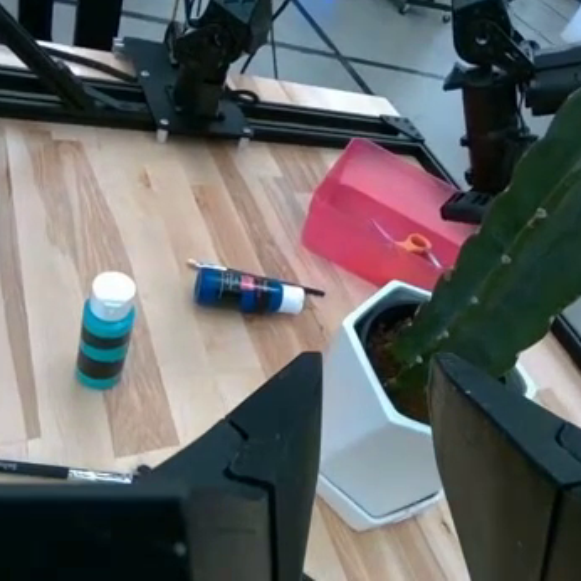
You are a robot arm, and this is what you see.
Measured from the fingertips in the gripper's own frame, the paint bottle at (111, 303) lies 15.1 cm to the left, 8.3 cm down and 23.3 cm forward.
